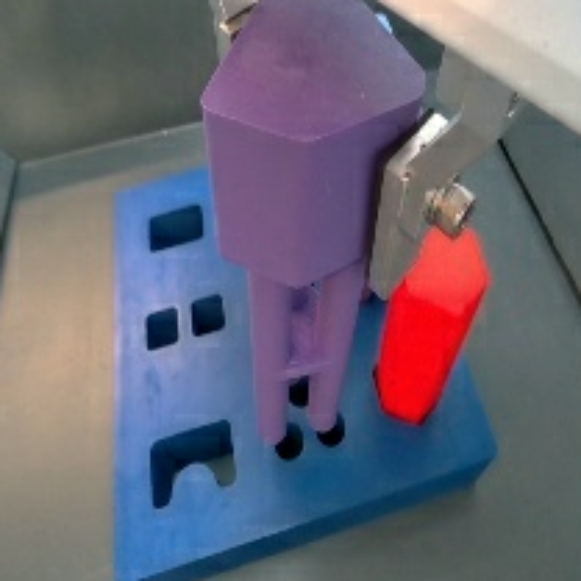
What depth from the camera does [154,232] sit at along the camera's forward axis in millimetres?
356

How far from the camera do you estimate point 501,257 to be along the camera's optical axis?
0.373m

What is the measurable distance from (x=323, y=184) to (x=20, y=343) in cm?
34.7

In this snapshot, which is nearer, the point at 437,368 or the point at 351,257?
the point at 351,257

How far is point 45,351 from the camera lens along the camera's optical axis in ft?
1.190

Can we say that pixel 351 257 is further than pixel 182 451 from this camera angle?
No

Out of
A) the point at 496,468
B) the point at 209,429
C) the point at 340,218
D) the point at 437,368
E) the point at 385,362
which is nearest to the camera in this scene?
the point at 340,218

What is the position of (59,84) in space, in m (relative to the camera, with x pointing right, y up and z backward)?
(-0.227, 0.152, -0.426)

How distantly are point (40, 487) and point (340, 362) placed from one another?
9.97 inches

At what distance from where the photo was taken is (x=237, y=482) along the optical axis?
10.25 inches

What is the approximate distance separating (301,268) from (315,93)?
4.0 centimetres

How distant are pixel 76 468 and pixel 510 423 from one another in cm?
31.9

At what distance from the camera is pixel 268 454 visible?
266mm

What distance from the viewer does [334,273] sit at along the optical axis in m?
0.157

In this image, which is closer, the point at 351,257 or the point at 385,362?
the point at 351,257

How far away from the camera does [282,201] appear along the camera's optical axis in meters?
0.121

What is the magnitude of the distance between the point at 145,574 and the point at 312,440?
0.357ft

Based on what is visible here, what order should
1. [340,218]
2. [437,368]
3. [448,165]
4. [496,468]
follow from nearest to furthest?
[448,165]
[340,218]
[437,368]
[496,468]

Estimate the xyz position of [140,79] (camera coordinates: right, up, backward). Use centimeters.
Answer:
(-15.1, 16.0, -43.7)

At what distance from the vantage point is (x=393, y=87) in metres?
0.119

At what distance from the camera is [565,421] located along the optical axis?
1.021ft

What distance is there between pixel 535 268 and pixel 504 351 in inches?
2.85

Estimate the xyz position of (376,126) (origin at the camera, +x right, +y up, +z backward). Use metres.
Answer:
(0.023, 0.033, -0.116)
